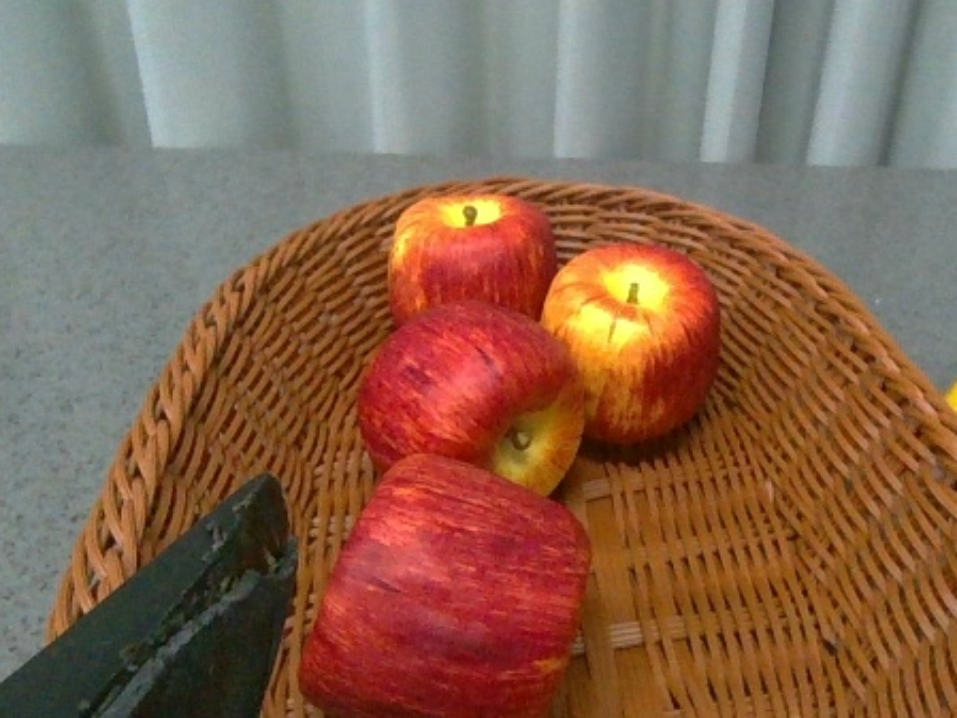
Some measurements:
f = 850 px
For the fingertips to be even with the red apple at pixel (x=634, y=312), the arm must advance 173mm.
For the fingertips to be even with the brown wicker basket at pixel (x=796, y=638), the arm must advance 90mm.
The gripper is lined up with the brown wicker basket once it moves 64mm to the right and 141mm down.
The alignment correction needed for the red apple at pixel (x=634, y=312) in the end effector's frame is 20mm to the right and 78mm down.
